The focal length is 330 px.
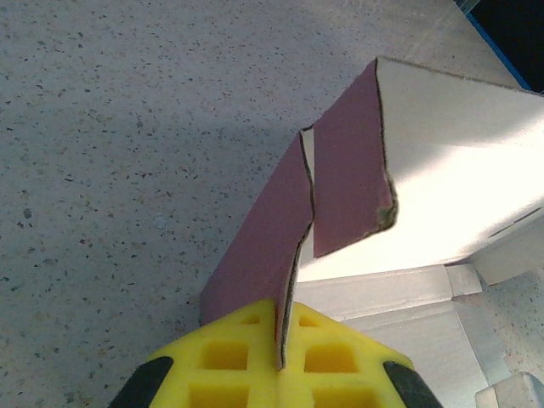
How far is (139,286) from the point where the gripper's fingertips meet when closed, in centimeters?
10.4

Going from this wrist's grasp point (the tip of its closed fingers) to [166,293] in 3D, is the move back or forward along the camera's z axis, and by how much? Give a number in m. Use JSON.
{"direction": "forward", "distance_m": 0.081}

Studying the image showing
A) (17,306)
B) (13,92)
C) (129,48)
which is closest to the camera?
(17,306)

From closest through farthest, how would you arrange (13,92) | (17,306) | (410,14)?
(17,306) → (13,92) → (410,14)

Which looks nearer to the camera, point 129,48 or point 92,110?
point 92,110

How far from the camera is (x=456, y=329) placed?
24.4 cm

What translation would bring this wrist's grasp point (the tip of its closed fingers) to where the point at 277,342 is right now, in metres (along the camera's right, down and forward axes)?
(0.000, -0.005, -0.025)

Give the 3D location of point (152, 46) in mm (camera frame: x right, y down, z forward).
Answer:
(-93, -122, 255)

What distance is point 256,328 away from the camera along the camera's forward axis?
7.7 cm

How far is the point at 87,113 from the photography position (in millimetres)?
205

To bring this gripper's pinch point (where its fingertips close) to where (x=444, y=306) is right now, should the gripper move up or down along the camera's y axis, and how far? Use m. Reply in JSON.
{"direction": "down", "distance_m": 0.044}

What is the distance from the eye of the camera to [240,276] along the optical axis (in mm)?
114

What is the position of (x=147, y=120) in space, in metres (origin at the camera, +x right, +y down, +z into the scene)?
(-0.084, -0.056, 0.221)

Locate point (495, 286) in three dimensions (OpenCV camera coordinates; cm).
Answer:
(19.7, 7.2, 28.8)

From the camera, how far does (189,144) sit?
0.23 metres

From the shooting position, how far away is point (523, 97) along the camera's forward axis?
84mm

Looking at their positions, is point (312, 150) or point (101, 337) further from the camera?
point (101, 337)

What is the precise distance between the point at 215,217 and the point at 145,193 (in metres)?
0.04

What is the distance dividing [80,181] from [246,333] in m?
0.16

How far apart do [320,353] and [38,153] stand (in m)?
0.19

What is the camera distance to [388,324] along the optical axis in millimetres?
220

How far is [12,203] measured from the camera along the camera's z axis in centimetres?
16.4

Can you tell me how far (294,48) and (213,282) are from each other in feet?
0.90

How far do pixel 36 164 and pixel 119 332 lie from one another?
4.01 inches

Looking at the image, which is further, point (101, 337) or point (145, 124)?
point (145, 124)

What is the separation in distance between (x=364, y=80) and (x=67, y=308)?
161 millimetres

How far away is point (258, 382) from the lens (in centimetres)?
5.6
